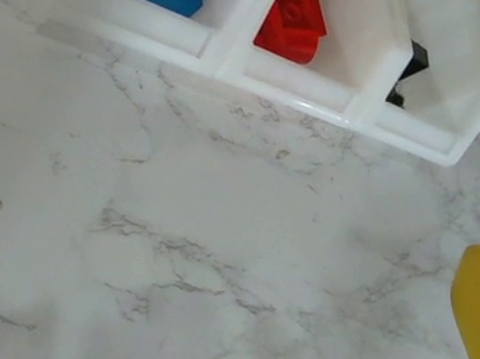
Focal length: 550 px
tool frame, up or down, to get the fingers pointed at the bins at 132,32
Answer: down
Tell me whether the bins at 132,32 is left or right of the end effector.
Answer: left
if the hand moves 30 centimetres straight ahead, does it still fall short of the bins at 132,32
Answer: no
